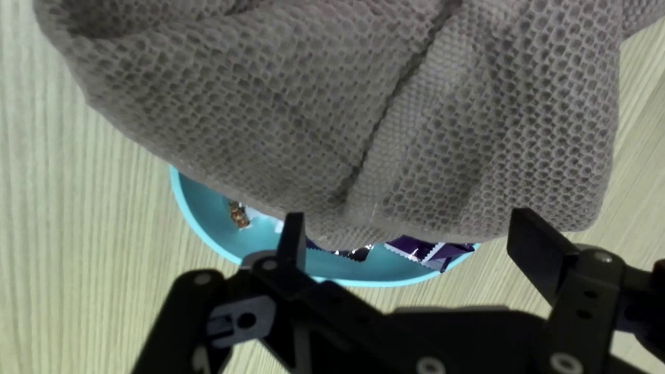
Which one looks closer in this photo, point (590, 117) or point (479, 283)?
point (590, 117)

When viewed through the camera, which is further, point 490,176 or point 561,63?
point 490,176

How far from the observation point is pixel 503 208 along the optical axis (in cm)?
18.1

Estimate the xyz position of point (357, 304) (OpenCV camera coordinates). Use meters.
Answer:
(0.005, 0.028, 0.088)

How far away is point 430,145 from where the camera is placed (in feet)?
0.533

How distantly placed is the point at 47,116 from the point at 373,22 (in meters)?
0.155

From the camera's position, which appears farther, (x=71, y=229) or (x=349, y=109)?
(x=71, y=229)

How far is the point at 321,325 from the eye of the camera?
86 mm

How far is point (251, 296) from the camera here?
0.105m

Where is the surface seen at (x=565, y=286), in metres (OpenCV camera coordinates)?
(0.057, 0.026, 0.094)

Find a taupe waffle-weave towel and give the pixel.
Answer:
(322, 104)

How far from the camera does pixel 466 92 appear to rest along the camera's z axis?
0.497 feet

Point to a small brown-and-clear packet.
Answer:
[238, 214]

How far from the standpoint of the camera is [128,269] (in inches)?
8.52

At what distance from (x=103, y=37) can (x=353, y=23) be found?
0.281 feet

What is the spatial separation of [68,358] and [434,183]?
240 millimetres

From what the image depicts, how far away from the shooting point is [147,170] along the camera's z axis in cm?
19.6

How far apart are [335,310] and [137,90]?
10.4cm

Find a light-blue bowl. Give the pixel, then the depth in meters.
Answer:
[202,204], 0.187 meters

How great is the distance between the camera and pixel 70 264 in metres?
0.207
